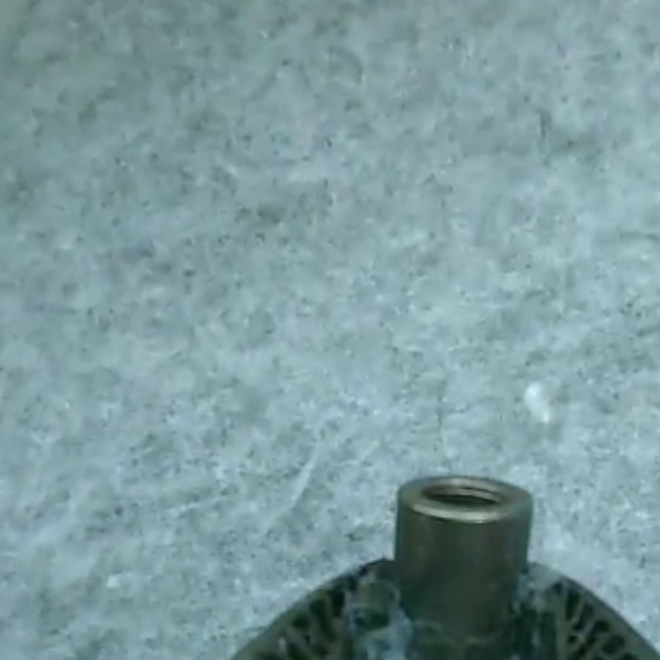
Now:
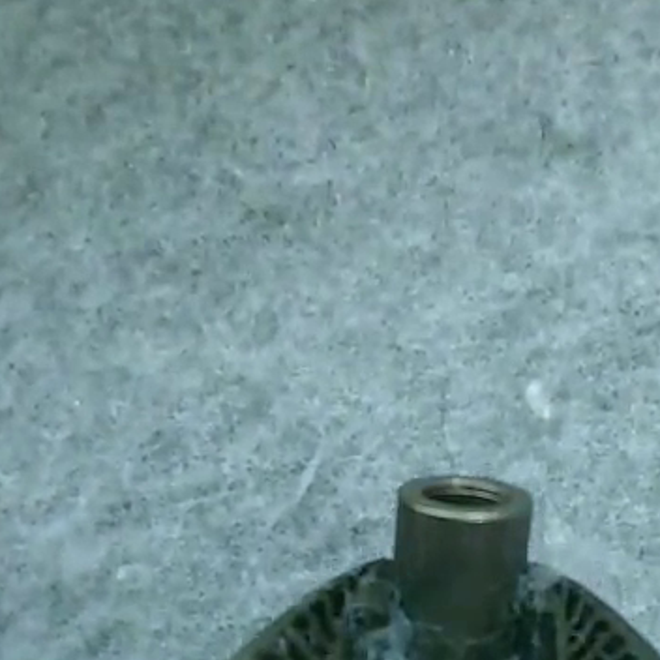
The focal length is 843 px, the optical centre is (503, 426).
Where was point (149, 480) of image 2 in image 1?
[140, 485]
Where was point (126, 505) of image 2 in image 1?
[117, 510]
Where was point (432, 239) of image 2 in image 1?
[429, 238]
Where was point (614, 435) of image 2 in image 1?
[614, 440]
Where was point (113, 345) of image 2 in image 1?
[104, 347]
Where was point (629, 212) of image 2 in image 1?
[630, 211]
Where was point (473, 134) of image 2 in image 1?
[472, 131]
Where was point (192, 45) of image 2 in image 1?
[185, 41]
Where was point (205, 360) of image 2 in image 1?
[198, 362]
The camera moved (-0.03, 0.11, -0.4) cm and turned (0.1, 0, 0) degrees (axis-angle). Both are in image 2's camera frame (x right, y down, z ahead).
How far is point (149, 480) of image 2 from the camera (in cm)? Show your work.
Same point in image 1: (140, 485)
Lens distortion: small
With the camera's turn undone = (140, 485) rotated by (-0.1, 0, 0) degrees = (140, 486)
Shift in x = 140 - 149 = -9 px, too small to triangulate
Depth ~ 19.4 cm
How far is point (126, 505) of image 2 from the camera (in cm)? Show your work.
Same point in image 1: (117, 510)
Lens distortion: small
With the camera's turn undone = (117, 510) rotated by (-0.1, 0, 0) degrees = (117, 511)
Shift in x = 117 - 126 = -9 px, too small to triangulate
Depth ~ 19.3 cm
